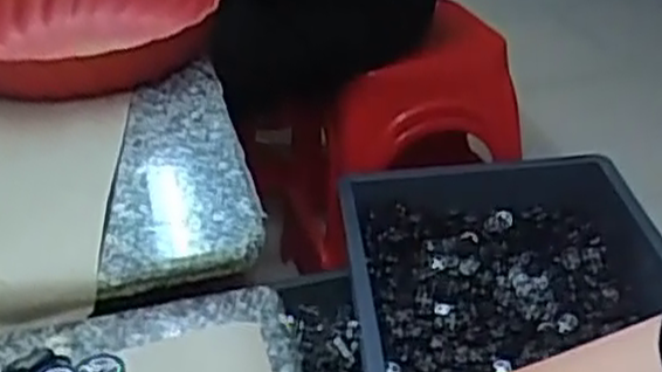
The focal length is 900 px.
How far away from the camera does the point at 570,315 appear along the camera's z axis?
1173 mm

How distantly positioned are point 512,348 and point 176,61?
2.064 feet

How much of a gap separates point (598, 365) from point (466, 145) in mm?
1129

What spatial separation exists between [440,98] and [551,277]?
0.311 m

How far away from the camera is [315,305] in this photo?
1287 millimetres

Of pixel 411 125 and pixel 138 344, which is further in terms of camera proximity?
pixel 411 125

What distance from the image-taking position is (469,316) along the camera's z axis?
3.912ft

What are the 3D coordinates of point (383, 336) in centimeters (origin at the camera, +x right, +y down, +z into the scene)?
(6.8, 19.5, 116.9)

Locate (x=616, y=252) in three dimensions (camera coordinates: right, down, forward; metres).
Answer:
(0.406, 0.094, 1.263)

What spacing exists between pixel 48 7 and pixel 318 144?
0.596 m

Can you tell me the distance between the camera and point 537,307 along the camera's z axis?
1.199 meters

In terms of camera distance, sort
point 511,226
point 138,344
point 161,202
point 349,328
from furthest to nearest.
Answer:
point 511,226, point 349,328, point 161,202, point 138,344

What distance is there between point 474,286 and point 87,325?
776 mm

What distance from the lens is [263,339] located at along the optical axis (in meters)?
0.507

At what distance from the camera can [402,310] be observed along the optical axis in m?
1.190

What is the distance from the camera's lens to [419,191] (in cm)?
129.3

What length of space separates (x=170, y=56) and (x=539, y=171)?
29.25 inches

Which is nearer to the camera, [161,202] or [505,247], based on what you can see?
[161,202]

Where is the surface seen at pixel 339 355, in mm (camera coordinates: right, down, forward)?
(11, 213, 1140)

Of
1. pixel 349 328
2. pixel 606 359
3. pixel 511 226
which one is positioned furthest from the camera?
pixel 511 226

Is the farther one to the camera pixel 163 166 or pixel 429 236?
pixel 429 236

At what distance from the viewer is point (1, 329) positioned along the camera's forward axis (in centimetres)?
52.5

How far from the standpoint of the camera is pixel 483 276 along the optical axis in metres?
1.232
